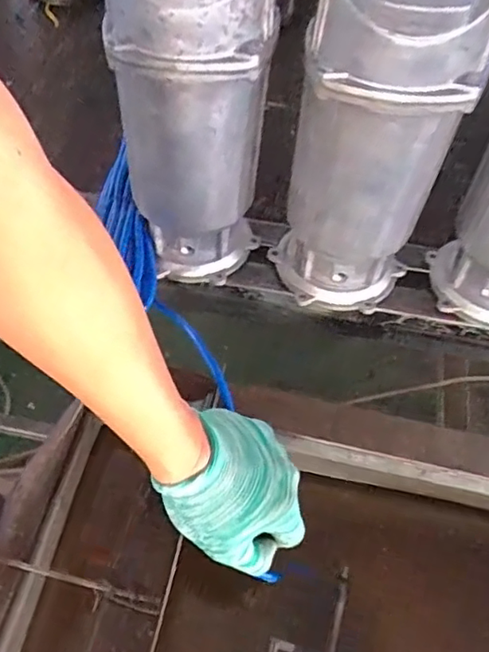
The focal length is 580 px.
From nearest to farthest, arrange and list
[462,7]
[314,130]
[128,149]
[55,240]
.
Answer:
[55,240] < [462,7] < [314,130] < [128,149]

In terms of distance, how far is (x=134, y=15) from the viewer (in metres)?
0.418

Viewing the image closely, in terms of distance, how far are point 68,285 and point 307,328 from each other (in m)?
0.406

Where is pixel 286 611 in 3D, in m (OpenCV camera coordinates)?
(0.043, 0.295, 0.579)

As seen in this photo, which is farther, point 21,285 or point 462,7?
point 462,7

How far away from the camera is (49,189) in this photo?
26.5 cm

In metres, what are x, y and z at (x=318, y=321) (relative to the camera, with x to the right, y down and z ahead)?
(0.080, -0.004, 0.636)

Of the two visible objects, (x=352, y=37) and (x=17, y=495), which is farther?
(x=17, y=495)

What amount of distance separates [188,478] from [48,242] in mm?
199

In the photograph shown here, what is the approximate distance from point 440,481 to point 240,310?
0.270 meters

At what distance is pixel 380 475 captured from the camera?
549mm

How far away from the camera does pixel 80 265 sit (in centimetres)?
28.6

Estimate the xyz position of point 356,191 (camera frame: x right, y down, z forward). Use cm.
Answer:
(9.0, -10.8, 48.4)

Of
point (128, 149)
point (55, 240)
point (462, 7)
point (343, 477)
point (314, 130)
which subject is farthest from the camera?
point (343, 477)

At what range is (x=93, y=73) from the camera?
1048 millimetres

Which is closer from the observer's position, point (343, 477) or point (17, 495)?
point (17, 495)

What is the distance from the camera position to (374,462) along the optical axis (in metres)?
0.524

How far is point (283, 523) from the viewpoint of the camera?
0.417m

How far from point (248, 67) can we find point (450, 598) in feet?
1.781

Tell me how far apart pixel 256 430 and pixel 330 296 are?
8.02 inches

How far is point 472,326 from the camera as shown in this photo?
607mm

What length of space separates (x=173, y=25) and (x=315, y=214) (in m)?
0.195

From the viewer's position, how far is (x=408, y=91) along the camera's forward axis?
412 millimetres
